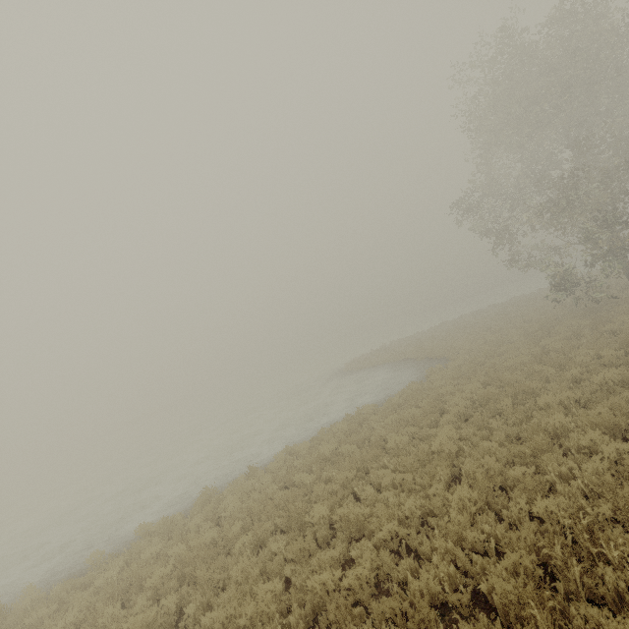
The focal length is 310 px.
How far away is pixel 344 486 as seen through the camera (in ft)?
30.9

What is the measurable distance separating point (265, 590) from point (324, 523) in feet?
7.80

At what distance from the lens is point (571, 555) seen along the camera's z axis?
5004 millimetres

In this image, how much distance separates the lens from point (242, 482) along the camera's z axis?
40.5ft

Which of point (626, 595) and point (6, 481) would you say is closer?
point (626, 595)

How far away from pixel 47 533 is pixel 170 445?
11286mm

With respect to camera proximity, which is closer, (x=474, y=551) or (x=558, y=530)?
(x=558, y=530)

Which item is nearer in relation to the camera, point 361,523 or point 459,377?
point 361,523

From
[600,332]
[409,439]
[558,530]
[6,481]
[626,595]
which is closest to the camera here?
[626,595]

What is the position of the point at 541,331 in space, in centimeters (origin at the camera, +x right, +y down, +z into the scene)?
(1245, 95, 1728)

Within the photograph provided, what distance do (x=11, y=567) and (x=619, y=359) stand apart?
25140mm

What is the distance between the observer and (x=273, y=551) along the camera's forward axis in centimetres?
761

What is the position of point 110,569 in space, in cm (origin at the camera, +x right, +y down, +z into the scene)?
(-576, 720, 888)

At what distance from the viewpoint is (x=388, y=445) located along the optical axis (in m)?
10.2

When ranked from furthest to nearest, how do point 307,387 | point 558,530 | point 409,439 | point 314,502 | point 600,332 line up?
point 307,387
point 600,332
point 409,439
point 314,502
point 558,530

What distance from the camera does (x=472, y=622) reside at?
4621 mm

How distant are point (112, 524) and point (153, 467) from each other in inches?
335

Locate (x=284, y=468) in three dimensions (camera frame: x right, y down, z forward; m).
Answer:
(-1.15, 5.89, 12.05)

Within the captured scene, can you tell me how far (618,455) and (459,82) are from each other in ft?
75.1

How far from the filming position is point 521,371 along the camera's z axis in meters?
13.5

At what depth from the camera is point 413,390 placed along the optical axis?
16.2 m
